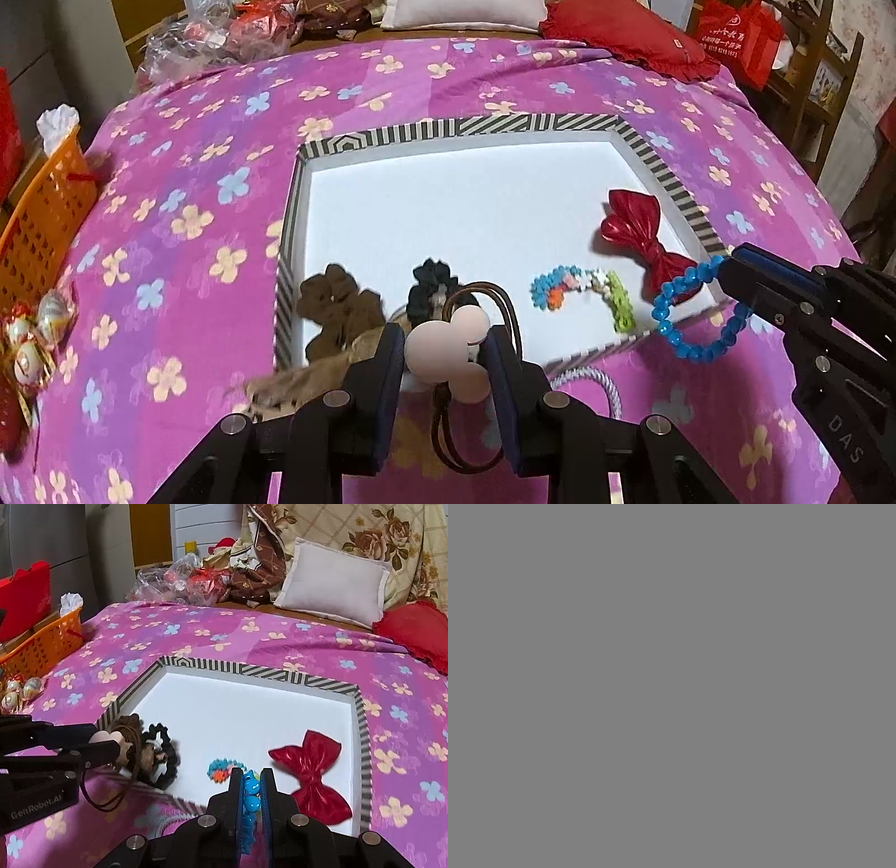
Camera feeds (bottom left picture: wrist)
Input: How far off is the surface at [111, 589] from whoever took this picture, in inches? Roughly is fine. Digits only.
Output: 61
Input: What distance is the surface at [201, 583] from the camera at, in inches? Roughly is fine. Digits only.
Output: 35
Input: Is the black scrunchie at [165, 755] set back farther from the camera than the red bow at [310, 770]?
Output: Yes.
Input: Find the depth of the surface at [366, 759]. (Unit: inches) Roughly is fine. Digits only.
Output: 8
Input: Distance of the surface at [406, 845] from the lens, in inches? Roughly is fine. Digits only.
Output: 5
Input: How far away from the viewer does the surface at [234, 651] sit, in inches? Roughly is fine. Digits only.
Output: 18
